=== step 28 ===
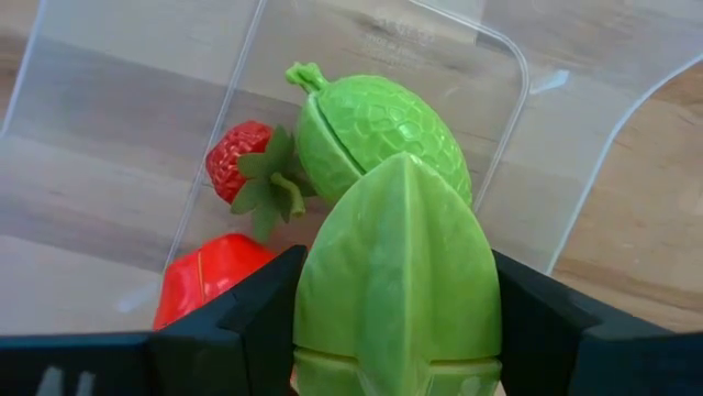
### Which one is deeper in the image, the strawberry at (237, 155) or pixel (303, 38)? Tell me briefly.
Farther: pixel (303, 38)

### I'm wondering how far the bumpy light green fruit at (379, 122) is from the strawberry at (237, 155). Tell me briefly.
4.9 cm

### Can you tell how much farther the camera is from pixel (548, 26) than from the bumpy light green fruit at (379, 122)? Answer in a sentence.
Pixel (548, 26) is 4.4 cm farther back.

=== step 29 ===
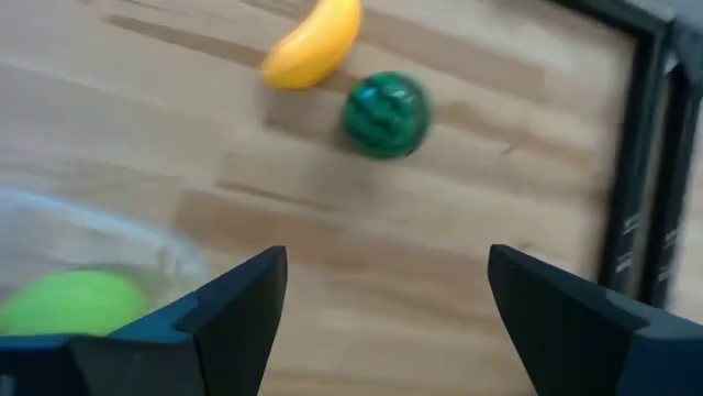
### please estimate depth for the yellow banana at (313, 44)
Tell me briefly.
Around 24.3 cm.

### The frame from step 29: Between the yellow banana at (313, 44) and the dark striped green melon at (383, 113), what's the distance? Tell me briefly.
About 6.8 cm apart.

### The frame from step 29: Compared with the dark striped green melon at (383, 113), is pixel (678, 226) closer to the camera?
no

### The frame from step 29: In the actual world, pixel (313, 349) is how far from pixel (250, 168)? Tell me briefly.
About 14.5 cm apart.

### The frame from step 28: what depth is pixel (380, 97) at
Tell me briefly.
Roughly 11.3 cm.

